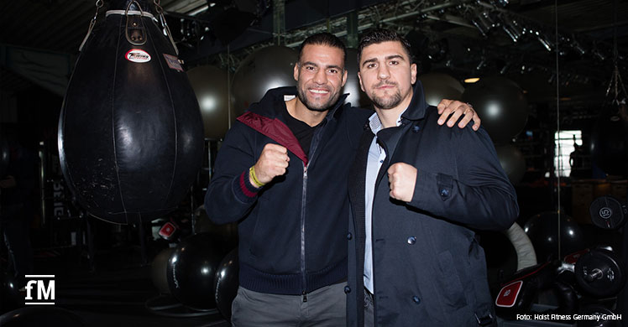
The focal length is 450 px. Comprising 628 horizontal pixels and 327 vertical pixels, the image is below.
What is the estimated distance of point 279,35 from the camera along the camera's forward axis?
4305 millimetres

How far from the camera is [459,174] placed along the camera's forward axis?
4.36 feet

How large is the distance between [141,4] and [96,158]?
518mm

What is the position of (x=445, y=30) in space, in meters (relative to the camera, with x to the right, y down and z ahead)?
(2.57, -2.60, 8.85)

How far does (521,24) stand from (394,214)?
20.4 ft

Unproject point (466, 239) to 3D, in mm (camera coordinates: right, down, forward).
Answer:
(455, 227, 1351)

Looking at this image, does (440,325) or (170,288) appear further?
(170,288)

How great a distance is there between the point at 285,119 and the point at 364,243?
0.62 m

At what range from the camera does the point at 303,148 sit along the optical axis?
1780 millimetres

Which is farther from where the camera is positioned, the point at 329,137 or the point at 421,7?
the point at 421,7

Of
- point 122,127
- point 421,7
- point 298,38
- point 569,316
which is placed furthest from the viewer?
point 298,38

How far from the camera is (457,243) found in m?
1.33

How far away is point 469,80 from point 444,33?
0.97 metres

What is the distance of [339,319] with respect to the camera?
1.71 meters

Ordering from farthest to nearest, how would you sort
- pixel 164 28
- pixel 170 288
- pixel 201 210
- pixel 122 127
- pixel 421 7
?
pixel 421 7, pixel 201 210, pixel 170 288, pixel 164 28, pixel 122 127

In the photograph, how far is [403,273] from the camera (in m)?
1.35

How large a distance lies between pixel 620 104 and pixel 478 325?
156 inches

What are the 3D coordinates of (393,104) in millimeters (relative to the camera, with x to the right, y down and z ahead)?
(260, -194, 1482)

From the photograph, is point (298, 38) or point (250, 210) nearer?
point (250, 210)

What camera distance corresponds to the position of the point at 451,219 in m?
1.23

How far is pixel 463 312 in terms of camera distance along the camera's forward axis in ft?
4.27

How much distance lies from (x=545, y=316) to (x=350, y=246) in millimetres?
1744

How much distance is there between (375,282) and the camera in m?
1.40
